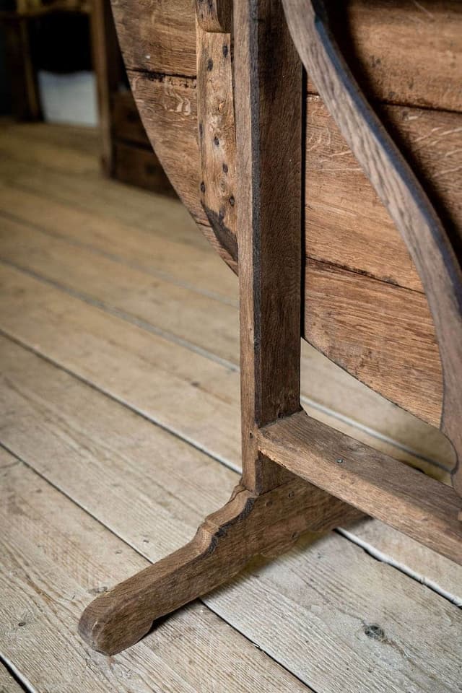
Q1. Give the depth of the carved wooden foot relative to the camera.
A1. Roughly 1.29 meters

